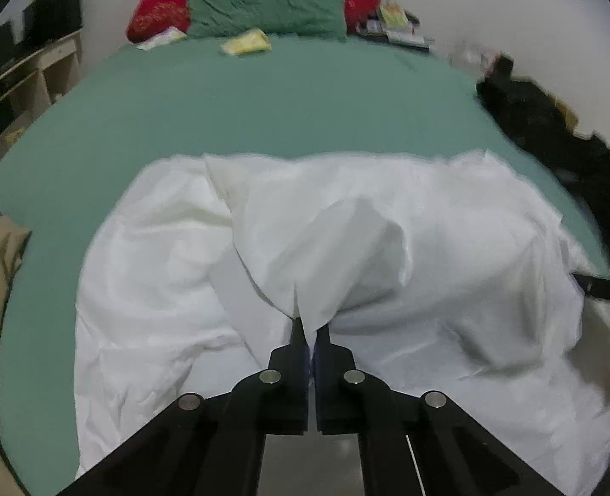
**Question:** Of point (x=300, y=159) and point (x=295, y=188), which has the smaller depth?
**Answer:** point (x=295, y=188)

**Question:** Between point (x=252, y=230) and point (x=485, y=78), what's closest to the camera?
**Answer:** point (x=252, y=230)

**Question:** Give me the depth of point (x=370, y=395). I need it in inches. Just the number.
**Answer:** 2.6

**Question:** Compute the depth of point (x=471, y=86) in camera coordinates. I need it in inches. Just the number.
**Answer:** 23.7

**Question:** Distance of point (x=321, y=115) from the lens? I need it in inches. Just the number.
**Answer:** 10.9

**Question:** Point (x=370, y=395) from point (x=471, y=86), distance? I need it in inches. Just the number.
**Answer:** 37.2

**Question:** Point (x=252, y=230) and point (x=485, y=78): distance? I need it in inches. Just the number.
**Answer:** 27.7

